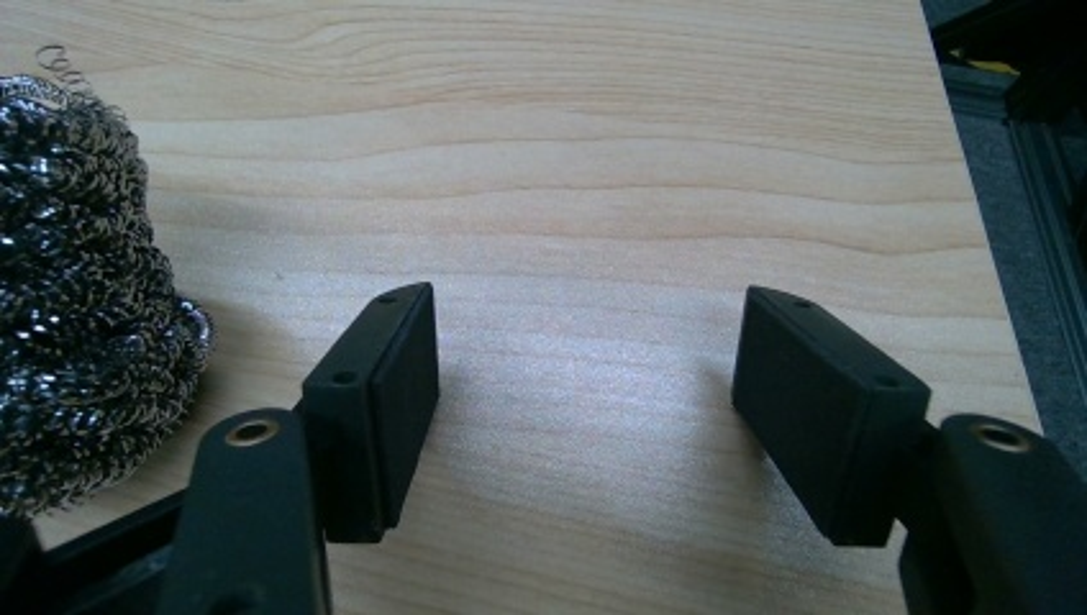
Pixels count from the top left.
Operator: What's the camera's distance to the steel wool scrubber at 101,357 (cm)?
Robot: 7.8 centimetres
